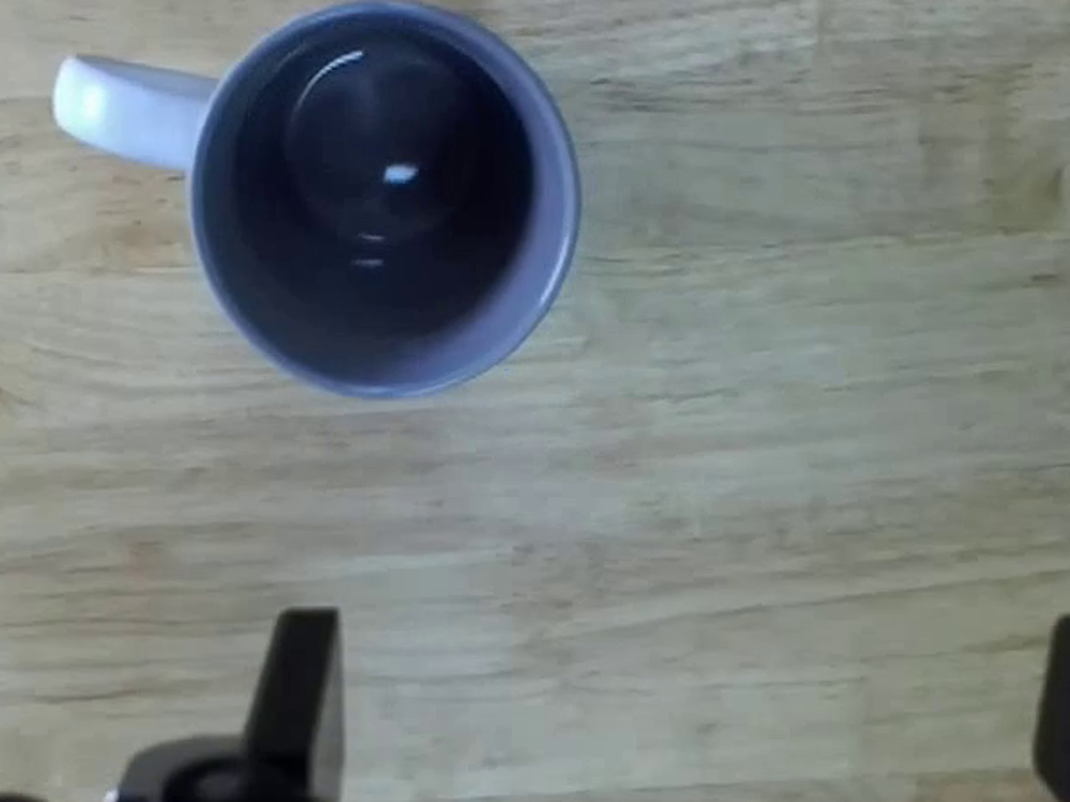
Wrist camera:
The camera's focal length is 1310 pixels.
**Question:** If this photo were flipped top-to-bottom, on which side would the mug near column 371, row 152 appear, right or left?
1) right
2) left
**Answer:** 2

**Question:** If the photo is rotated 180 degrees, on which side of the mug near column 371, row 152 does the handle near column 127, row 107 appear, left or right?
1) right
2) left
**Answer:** 1

